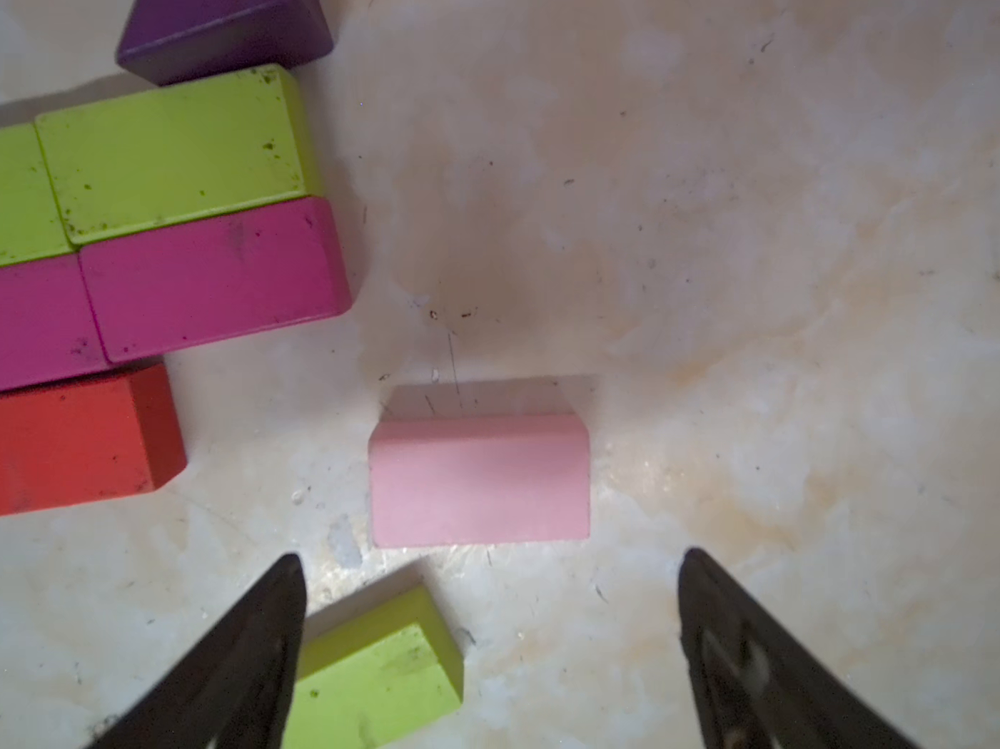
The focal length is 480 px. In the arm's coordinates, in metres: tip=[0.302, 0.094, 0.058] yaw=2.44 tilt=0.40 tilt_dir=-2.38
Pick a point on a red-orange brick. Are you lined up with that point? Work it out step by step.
Red-orange brick: pixel (76, 441)
Going straight down, the gripper lands at: (482, 503)
Offset right in the image ≈ -0.106 m
Offset up in the image ≈ 0.017 m
Image right, in the arm's axes = (cos(yaw), sin(yaw)) = (cos(2.44), sin(2.44)) = (-0.764, 0.645)
Image up, in the arm's axes = (-sin(yaw), cos(yaw)) = (-0.645, -0.764)
Move = offset right × image right + offset up × image up = -0.106 × (-0.764, 0.645) + 0.017 × (-0.645, -0.764) = (0.070, -0.081) m
Target = tip + move = (0.302, 0.094) + (0.070, -0.081) = (0.372, 0.013) m
Length of the move = √(0.070² + (-0.081)²) = 0.107 m
Lined up (within 0.02 m)? 0.107 ≥ 0.02, so no
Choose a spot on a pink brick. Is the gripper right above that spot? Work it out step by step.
Pink brick: pixel (490, 479)
Going straight down, the gripper lands at: (482, 503)
Offset right in the image ≈ 0.002 m
Offset up in the image ≈ 0.007 m
Image right, in the arm's axes = (cos(yaw), sin(yaw)) = (cos(2.44), sin(2.44)) = (-0.764, 0.645)
Image up, in the arm's axes = (-sin(yaw), cos(yaw)) = (-0.645, -0.764)
Move = offset right × image right + offset up × image up = 0.002 × (-0.764, 0.645) + 0.007 × (-0.645, -0.764) = (-0.006, -0.004) m
Target = tip + move = (0.302, 0.094) + (-0.006, -0.004) = (0.296, 0.090) m
Length of the move = √((-0.006)² + (-0.004)²) = 0.007 m
Lined up (within 0.02 m)? 0.007 < 0.02, so yes
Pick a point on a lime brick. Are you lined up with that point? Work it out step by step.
Lime brick: pixel (194, 150)
Going straight down, the gripper lands at: (482, 503)
Offset right in the image ≈ -0.072 m
Offset up in the image ≈ 0.086 m
Image right, in the arm's axes = (cos(yaw), sin(yaw)) = (cos(2.44), sin(2.44)) = (-0.764, 0.645)
Image up, in the arm's axes = (-sin(yaw), cos(yaw)) = (-0.645, -0.764)
Move = offset right × image right + offset up × image up = -0.072 × (-0.764, 0.645) + 0.086 × (-0.645, -0.764) = (0.000, -0.112) m
Target = tip + move = (0.302, 0.094) + (0.000, -0.112) = (0.302, -0.018) m
Length of the move = √(0.000² + (-0.112)²) = 0.112 m
Lined up (within 0.02 m)? 0.112 ≥ 0.02, so no
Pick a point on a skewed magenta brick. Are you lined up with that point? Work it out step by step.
Skewed magenta brick: pixel (247, 272)
Going straight down, the gripper lands at: (482, 503)
Offset right in the image ≈ -0.060 m
Offset up in the image ≈ 0.058 m
Image right, in the arm's axes = (cos(yaw), sin(yaw)) = (cos(2.44), sin(2.44)) = (-0.764, 0.645)
Image up, in the arm's axes = (-sin(yaw), cos(yaw)) = (-0.645, -0.764)
Move = offset right × image right + offset up × image up = -0.060 × (-0.764, 0.645) + 0.058 × (-0.645, -0.764) = (0.008, -0.083) m
Target = tip + move = (0.302, 0.094) + (0.008, -0.083) = (0.310, 0.011) m
Length of the move = √(0.008² + (-0.083)²) = 0.083 m
Lined up (within 0.02 m)? 0.083 ≥ 0.02, so no
